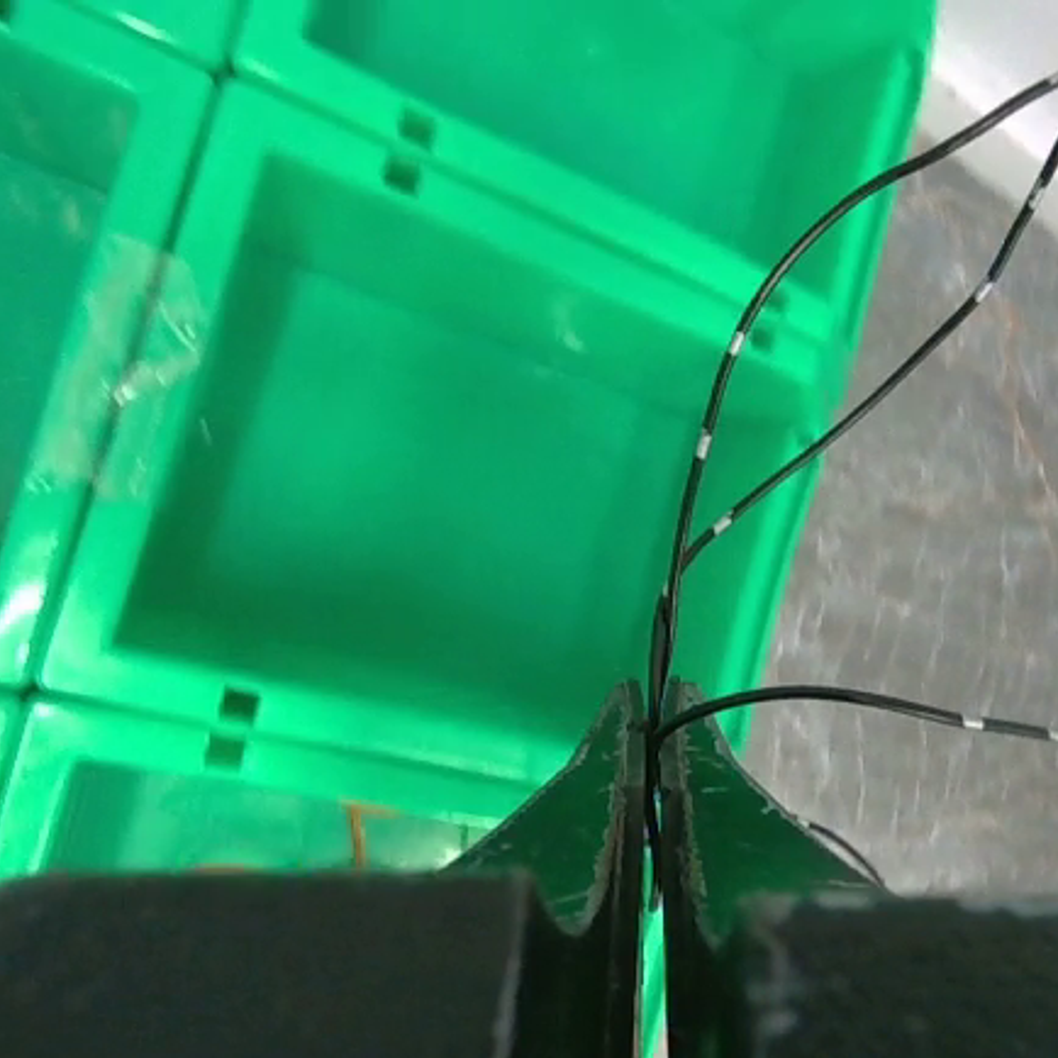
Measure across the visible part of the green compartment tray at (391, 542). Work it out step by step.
Physical size ≈ 11.9 cm
Edges: (317, 743), (494, 198)
Size in the image = sqrt((494 - 317)^2 + (743 - 198)^2) = 573 px
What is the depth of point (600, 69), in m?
0.284
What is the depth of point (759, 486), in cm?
28.1
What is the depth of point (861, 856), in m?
0.354
